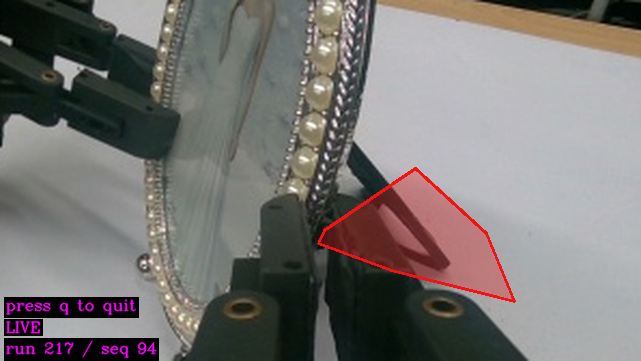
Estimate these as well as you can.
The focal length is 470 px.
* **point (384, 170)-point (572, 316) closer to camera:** point (572, 316)
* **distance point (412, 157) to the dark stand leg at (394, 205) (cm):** 7
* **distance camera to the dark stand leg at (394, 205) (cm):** 22
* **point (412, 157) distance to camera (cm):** 27
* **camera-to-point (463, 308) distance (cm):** 7
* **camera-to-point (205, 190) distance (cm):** 17
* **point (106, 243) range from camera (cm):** 22
